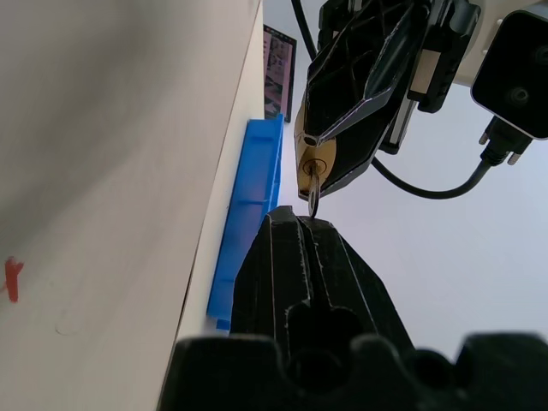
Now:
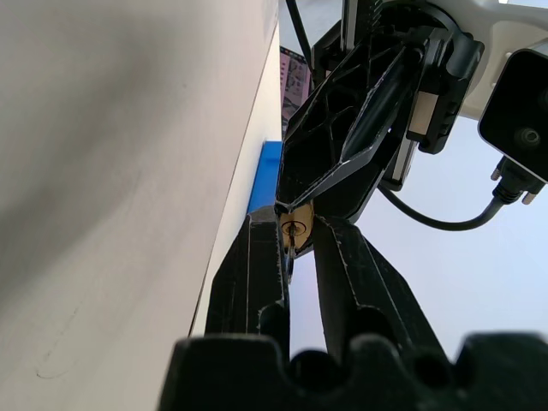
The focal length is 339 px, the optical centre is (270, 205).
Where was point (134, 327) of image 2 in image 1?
[136, 293]
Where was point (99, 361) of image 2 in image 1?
[107, 324]
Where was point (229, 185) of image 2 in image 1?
[217, 161]
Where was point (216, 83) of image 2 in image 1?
[206, 56]
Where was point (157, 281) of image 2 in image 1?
[156, 250]
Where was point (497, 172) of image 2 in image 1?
[485, 136]
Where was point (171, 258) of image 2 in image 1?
[168, 228]
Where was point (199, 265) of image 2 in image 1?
[192, 238]
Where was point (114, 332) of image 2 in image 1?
[119, 296]
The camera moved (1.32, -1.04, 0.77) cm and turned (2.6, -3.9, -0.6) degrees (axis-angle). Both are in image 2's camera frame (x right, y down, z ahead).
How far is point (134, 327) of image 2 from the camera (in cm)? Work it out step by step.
Match in image 1: (136, 293)
Lens distortion: small
Without the rotation = (136, 293) rotated by (-2.6, 3.9, 0.6) degrees = (160, 306)
Shift in x = 160 - 134 = 26 px
Pixels from centre = 160 - 270 = -110 px
Depth = (focal length × move right - pixels from centre × move ahead) / shift = (339 × 1.32 - (-110) × 0.77) / 26 = (447.48 - (-84.7)) / 26 = 532.18 / 26 = 20.5 cm
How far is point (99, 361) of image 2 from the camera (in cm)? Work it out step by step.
Match in image 1: (107, 324)
Lens distortion: small
Without the rotation = (107, 324) rotated by (-2.6, 3.9, 0.6) degrees = (131, 336)
Shift in x = 131 - 99 = 32 px
Pixels from centre = 131 - 270 = -139 px
Depth = (focal length × move right - pixels from centre × move ahead) / shift = (339 × 1.32 - (-139) × 0.77) / 32 = (447.48 - (-107.03)) / 32 = 554.51 / 32 = 17.3 cm
